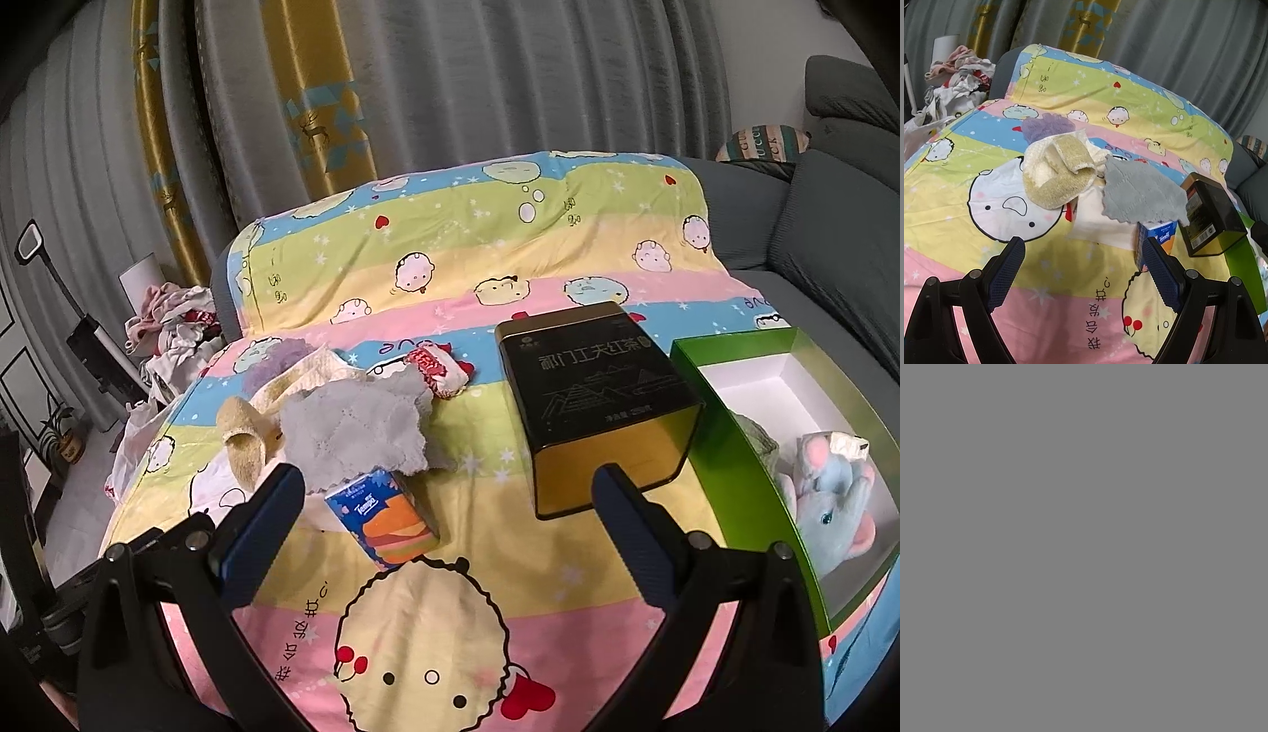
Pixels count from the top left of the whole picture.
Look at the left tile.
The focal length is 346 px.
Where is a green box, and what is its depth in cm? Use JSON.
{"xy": [725, 445], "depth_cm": 17.9}
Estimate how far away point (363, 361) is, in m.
0.445
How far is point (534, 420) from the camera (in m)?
0.200
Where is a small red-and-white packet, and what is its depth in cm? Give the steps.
Location: (442, 371)
Edge pixels: (418, 345), (461, 391)
Size in pixels = √((461 − 418)² + (391 − 345)²) = 63 px
Actual size ≈ 6.9 cm
Distance from the camera = focal length × actual size ÷ size in pixels = 346 × 6.9 ÷ 63 = 37.9 cm
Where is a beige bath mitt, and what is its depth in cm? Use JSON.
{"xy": [244, 439], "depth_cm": 25.0}
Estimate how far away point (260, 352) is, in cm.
53.0
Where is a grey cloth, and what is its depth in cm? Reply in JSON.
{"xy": [360, 428], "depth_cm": 23.7}
